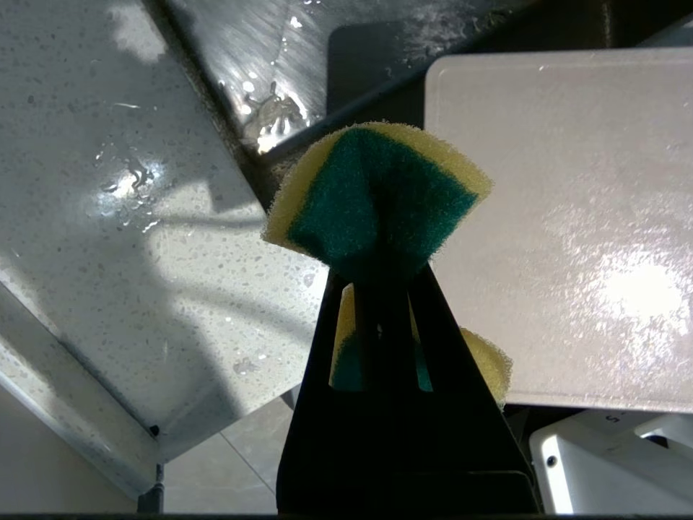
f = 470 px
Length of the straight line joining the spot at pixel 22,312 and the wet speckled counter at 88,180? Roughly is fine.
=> 9 centimeters.
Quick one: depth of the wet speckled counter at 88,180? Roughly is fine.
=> 28 centimeters.
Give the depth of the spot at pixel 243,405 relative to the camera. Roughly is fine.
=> 36 centimeters.
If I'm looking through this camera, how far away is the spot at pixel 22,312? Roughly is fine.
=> 28 centimeters.
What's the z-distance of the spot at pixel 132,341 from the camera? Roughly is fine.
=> 32 centimeters.
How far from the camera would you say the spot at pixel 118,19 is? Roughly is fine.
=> 26 centimeters.
